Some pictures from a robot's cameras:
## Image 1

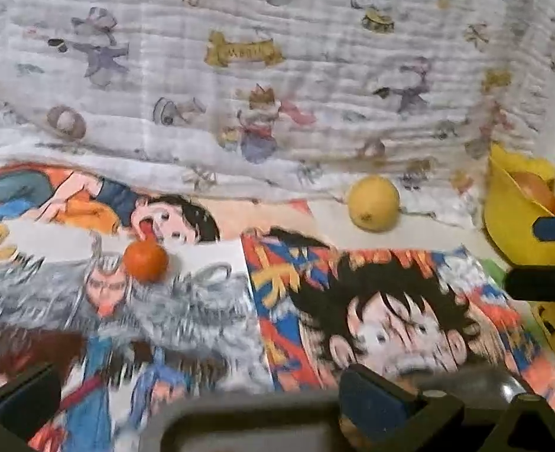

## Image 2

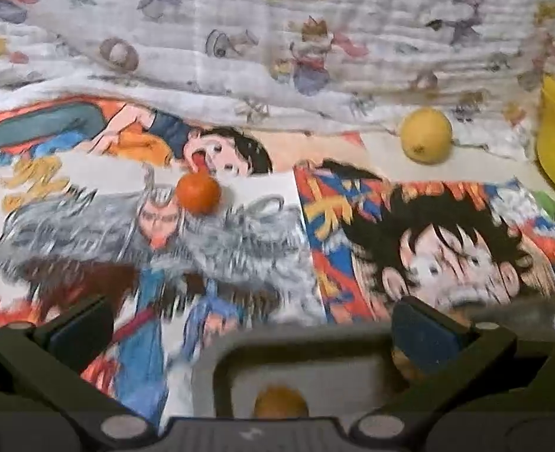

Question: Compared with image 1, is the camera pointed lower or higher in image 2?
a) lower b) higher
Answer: a

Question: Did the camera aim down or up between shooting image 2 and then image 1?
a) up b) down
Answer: a

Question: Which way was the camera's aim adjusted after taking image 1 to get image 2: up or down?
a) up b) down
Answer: b

